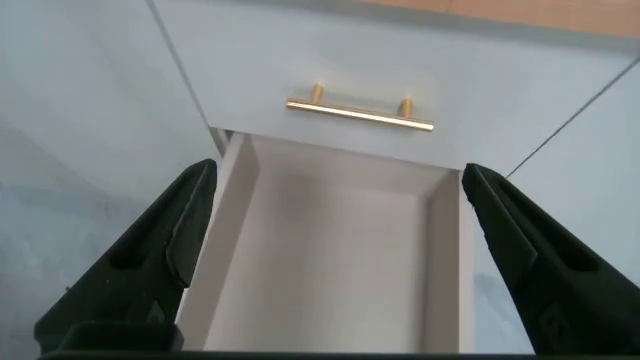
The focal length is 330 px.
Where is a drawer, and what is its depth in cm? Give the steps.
Position in the image: (496, 79)
Edge pixels: (178, 54), (577, 109)
Span in the image = √((577 - 178)² + (109 - 54)²) = 403 px
Actual span ≈ 36.2 cm
Distance from the camera = focal length × actual span / span in the image = 330 × 36.2 / 403 = 29.6 cm
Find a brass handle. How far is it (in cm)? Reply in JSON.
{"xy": [298, 104], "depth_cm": 32.2}
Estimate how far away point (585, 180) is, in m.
0.36
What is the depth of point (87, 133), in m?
0.48
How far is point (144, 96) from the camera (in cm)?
37.3
